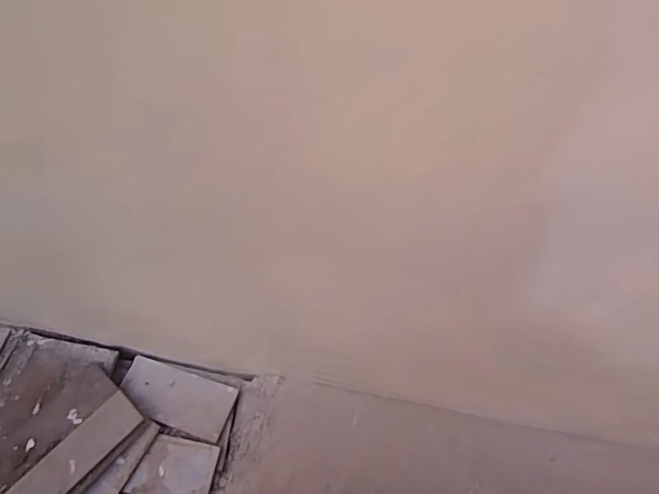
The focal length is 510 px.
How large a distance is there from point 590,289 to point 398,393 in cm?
34.2

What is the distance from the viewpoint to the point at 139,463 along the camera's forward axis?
777 millimetres

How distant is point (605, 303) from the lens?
22.08 inches

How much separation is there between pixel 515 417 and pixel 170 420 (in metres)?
0.52

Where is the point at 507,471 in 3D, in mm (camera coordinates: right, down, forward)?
(245, 313, 749)

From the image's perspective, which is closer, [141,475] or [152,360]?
[141,475]

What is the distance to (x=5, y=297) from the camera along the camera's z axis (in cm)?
89.6

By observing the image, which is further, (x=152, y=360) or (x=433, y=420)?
(x=152, y=360)

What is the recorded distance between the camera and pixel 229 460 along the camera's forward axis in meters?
0.78

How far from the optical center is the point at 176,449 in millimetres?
783

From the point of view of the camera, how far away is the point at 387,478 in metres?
0.74

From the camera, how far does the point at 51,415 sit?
0.80 metres

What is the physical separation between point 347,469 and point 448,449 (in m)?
0.15

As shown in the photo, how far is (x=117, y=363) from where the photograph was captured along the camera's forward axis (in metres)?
0.87

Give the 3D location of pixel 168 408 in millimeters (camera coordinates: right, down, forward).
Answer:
(-262, 258, 813)

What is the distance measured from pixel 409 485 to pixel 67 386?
56.4 centimetres

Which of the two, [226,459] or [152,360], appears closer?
[226,459]

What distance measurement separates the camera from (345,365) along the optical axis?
79.9 centimetres

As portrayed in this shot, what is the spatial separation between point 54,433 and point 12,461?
0.07 metres

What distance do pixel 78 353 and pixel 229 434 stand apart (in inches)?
12.30

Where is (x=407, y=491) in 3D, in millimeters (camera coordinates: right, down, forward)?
(105, 339, 738)
